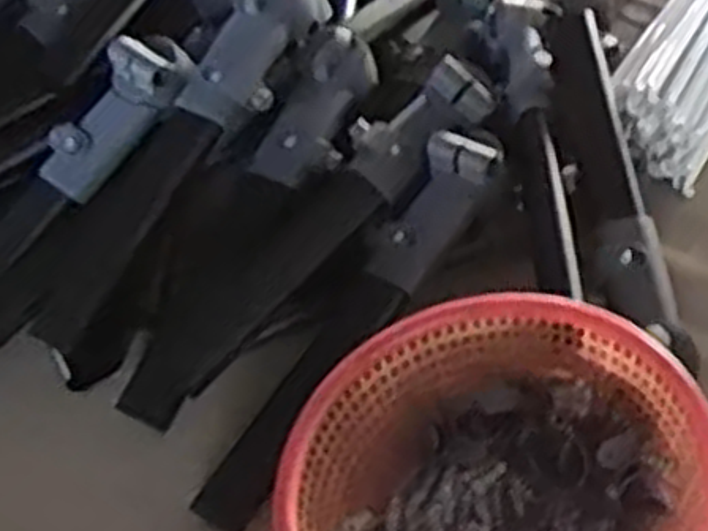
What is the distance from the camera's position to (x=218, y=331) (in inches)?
37.59

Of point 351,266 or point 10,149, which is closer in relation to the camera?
point 351,266

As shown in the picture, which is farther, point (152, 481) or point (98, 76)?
point (98, 76)

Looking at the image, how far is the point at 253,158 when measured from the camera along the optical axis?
1.00 m

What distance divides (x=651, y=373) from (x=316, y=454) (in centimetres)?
25.3

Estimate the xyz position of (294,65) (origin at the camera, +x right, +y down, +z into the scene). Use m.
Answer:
(-0.053, -0.184, 1.024)

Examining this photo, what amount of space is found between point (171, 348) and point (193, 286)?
57 millimetres

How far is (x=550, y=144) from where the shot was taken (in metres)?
0.97

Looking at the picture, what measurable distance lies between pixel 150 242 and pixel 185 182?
0.06m

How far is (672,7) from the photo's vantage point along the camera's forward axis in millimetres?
1063

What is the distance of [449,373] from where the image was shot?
855mm

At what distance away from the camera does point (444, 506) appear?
0.83 metres

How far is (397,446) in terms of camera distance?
0.85 metres

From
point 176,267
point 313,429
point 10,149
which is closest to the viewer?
point 313,429

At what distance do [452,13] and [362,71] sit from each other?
0.496 feet

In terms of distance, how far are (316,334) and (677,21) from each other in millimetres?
471

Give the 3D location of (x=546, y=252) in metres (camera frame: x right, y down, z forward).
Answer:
(0.171, -0.012, 0.964)

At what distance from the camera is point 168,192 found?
99.9 cm

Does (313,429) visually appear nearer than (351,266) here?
Yes

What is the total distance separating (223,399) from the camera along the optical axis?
918 millimetres

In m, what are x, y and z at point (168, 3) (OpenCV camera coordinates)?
(-0.183, -0.264, 1.141)

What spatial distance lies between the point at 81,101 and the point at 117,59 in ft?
0.23

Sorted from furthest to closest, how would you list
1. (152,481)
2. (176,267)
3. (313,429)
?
(176,267)
(152,481)
(313,429)
